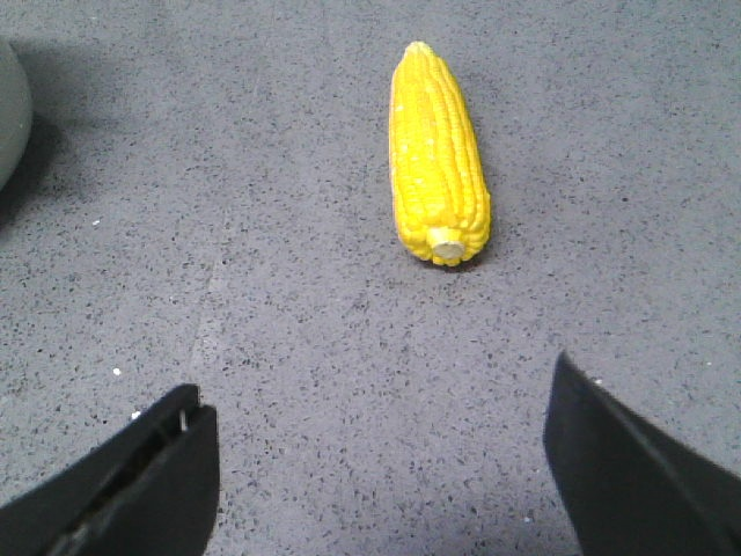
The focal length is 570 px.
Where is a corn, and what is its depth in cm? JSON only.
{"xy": [441, 196], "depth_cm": 28.5}
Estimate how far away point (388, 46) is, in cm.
44.2
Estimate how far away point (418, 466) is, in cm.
25.3
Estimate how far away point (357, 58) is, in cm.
43.6
